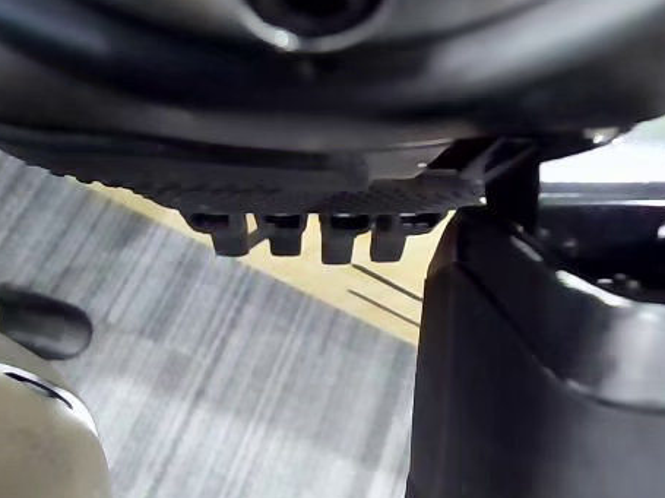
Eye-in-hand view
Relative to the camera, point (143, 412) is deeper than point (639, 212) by 486mm.
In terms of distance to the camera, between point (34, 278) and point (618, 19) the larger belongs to point (34, 278).
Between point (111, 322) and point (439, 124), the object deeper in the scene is point (111, 322).
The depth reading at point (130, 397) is 535mm.
